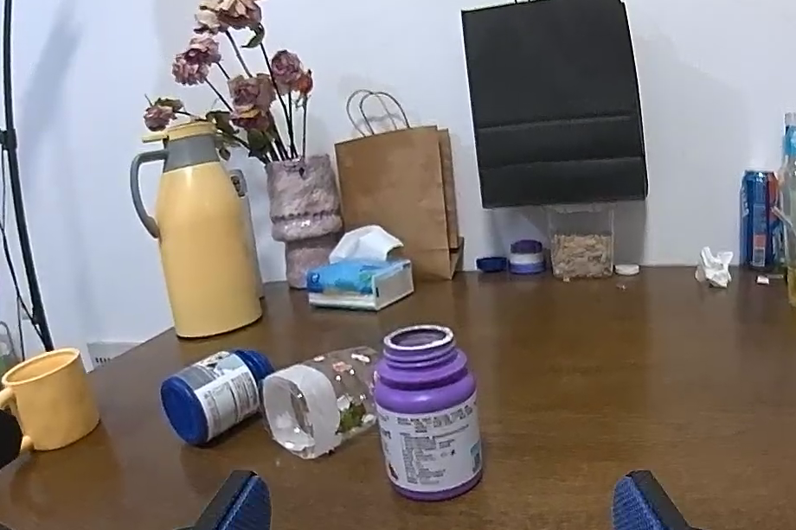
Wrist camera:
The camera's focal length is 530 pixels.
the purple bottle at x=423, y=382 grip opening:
5.8 cm.
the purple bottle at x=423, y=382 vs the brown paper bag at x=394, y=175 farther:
The brown paper bag.
